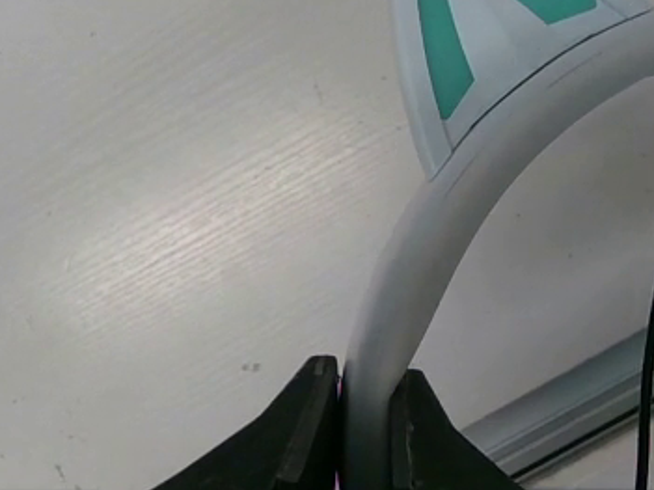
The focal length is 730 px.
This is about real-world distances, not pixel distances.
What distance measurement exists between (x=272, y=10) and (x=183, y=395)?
19.7 cm

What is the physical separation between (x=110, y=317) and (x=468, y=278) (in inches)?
7.17

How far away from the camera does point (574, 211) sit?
0.355m

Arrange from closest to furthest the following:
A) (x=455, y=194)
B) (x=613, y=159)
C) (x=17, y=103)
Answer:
(x=455, y=194) → (x=613, y=159) → (x=17, y=103)

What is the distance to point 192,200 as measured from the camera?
0.372 m

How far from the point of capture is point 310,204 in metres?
0.367

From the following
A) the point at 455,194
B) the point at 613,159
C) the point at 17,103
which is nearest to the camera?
the point at 455,194

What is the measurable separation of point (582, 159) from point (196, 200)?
0.191 meters

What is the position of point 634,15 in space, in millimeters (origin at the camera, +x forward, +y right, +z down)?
(130, 56, -41)

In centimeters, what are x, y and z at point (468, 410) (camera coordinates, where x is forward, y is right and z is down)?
(37.0, 7.3, 8.6)

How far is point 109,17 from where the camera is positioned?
0.367 meters

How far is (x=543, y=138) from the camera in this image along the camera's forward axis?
130 millimetres

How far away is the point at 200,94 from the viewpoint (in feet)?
1.203

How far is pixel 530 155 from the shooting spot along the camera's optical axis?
130 millimetres

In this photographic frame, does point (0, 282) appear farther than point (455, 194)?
Yes

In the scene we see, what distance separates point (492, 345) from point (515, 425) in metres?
0.045

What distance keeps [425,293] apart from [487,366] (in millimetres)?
247

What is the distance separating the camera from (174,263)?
375mm

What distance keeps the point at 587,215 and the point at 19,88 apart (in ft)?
0.934

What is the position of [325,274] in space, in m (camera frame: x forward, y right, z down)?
(0.369, 0.000, 0.015)

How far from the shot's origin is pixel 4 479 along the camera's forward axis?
0.393 metres

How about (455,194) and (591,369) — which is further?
(591,369)
